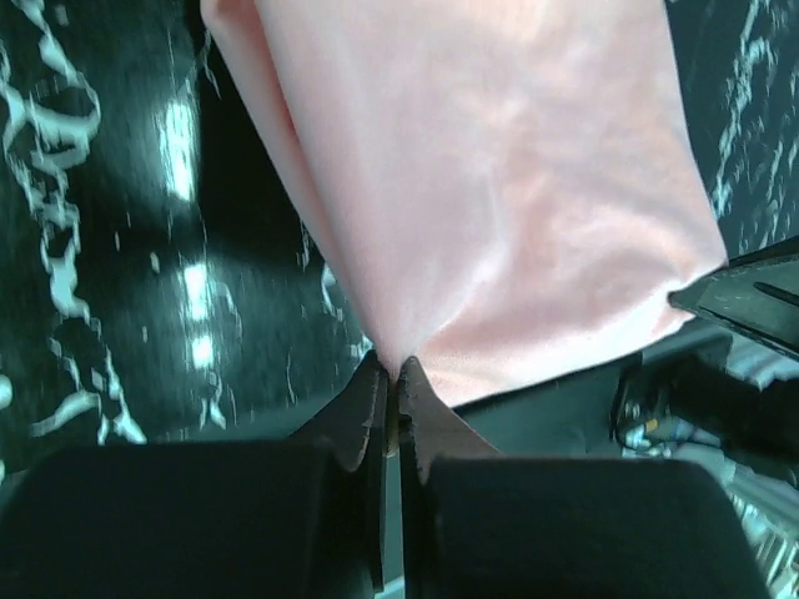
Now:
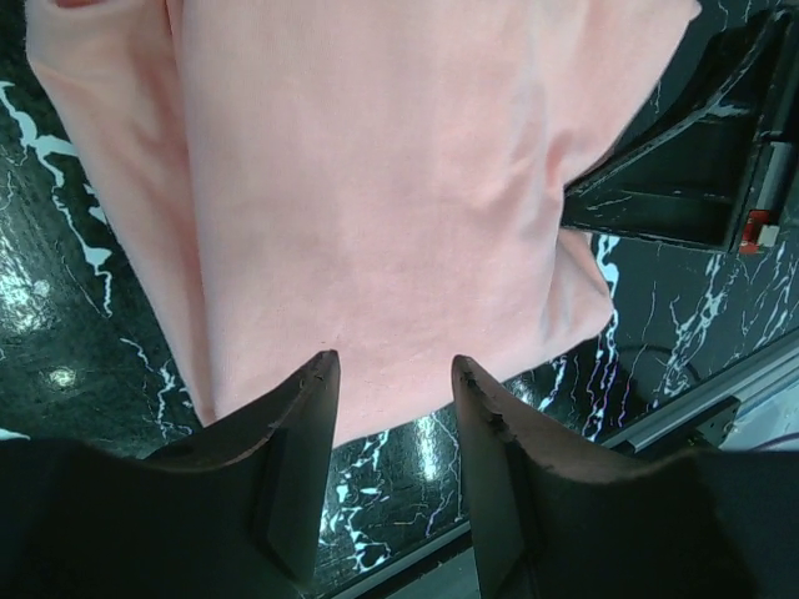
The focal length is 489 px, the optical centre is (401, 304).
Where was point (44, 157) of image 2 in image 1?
out of view
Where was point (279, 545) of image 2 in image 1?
on the gripper
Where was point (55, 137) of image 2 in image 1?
out of view
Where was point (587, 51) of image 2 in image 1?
out of view
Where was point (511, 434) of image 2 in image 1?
on the gripper
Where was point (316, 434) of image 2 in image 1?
on the gripper
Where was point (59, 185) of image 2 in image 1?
out of view
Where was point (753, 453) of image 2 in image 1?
on the gripper
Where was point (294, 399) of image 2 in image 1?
on the gripper
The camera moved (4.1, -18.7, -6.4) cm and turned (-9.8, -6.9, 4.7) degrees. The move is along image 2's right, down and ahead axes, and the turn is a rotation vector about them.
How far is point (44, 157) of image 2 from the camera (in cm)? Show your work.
Match in image 1: out of view, so can't triangulate
Depth by eye ≈ 15.4 cm
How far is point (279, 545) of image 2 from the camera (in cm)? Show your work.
Match in image 1: it moves with the camera, so can't triangulate
Depth by eye ≈ 8.5 cm
